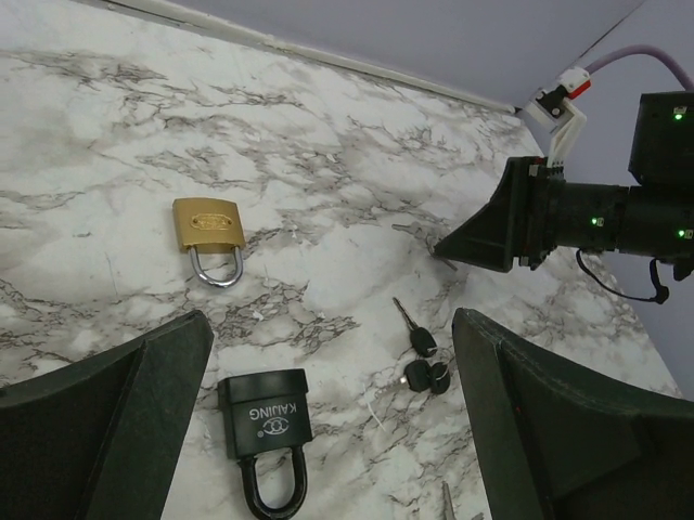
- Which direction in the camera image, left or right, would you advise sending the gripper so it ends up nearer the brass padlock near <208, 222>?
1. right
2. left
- 2
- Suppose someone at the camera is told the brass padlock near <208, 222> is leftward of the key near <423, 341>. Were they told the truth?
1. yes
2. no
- 1
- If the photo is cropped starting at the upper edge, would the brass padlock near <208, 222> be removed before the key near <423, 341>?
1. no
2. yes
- 2
